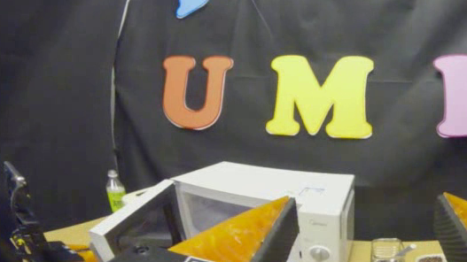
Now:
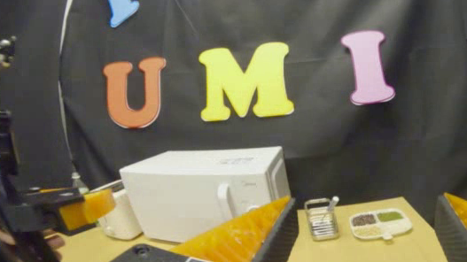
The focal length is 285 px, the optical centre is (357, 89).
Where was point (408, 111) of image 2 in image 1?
out of view
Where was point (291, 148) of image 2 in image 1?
[363, 176]
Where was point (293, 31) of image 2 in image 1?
[379, 46]
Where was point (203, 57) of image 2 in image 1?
[276, 62]
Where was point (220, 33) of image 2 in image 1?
[297, 38]
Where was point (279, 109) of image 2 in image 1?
[355, 131]
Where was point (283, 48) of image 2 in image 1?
[367, 63]
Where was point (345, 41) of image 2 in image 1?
[437, 63]
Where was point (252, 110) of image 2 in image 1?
[325, 128]
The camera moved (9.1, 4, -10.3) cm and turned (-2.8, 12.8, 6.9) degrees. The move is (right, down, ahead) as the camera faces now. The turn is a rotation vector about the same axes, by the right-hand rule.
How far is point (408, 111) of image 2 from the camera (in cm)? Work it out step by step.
In image 1: out of view, so can't triangulate
Depth ≈ 104.5 cm
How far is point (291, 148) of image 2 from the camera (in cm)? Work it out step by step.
In image 1: (363, 176)
Lens distortion: too large to triangulate
Depth ≈ 97.4 cm
